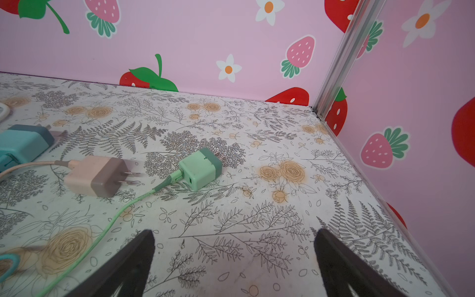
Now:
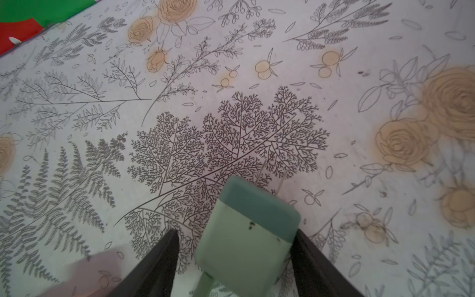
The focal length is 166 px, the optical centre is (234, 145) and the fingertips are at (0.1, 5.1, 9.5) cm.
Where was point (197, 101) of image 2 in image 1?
[202, 133]
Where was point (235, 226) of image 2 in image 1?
[199, 156]
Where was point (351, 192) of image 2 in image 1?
[245, 179]
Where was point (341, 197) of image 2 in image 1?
[240, 179]
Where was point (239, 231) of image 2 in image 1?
[200, 158]
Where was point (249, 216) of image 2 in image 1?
[205, 156]
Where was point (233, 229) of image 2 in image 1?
[198, 157]
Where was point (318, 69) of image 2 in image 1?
[251, 144]
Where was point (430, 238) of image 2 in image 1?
[265, 201]
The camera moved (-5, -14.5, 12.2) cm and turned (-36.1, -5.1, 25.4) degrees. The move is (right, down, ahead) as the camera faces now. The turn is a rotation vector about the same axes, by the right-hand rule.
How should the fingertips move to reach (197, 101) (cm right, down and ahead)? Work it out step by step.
Same point in image 1: (202, 133)
Lens distortion: small
With the camera's turn undone = (202, 133) rotated by (36.1, 5.1, -25.4) degrees = (181, 29)
Disparity in y = 29 − 101 = -72 px
Pixels from centre = 29 − 145 = -116 px
Depth = (focal length × move down − pixels from centre × move ahead) ÷ disparity = (166 × (-14.5) − (-116) × 12.2) ÷ (-72) = (-2407 − (-1415.2)) ÷ (-72) = -991.8 ÷ (-72) = 13.8 cm
Right of the camera ≈ -3.1 cm
Down from the camera ≈ -3.4 cm
Offset = (right, down, depth) − fingertips = (-3.1, -3.4, 13.8) − (0.1, 5.1, 9.5) = (-3.2, -8.5, 4.3) cm
Would closing now pinch that exact spot? no
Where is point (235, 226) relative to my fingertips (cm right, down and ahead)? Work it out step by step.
Same point in image 1: (199, 156)
Lens distortion: small
With the camera's turn undone = (199, 156) rotated by (36.1, 5.1, -25.4) degrees = (194, 59)
Disparity in y = 59 − 226 = -167 px
Pixels from centre = 59 − 145 = -86 px
Depth = (focal length × move down − pixels from centre × move ahead) ÷ disparity = (166 × (-14.5) − (-86) × 12.2) ÷ (-167) = (-2407 − (-1049.2)) ÷ (-167) = -1357.8 ÷ (-167) = 8.1 cm
Right of the camera ≈ 0.0 cm
Down from the camera ≈ 3.7 cm
Offset = (right, down, depth) − fingertips = (0.0, 3.7, 8.1) − (0.1, 5.1, 9.5) = (-0.1, -1.4, -1.4) cm
Would closing now pinch that exact spot? no
